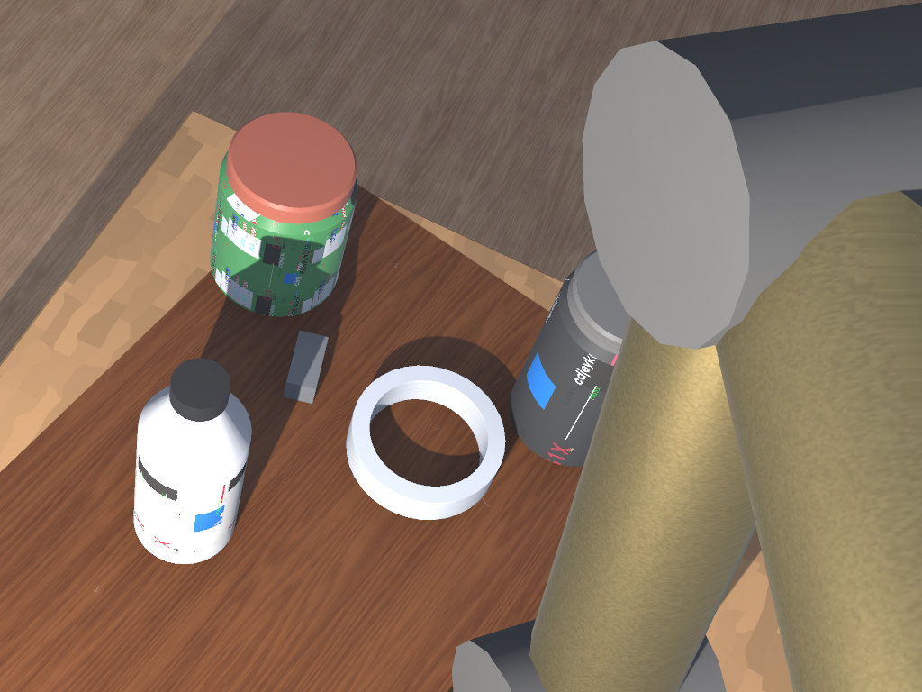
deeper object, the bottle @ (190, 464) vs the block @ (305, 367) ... the block
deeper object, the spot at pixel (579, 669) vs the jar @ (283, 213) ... the jar @ (283, 213)
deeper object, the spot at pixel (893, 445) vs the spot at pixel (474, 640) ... the spot at pixel (474, 640)
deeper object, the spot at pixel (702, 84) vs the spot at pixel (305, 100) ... the spot at pixel (305, 100)
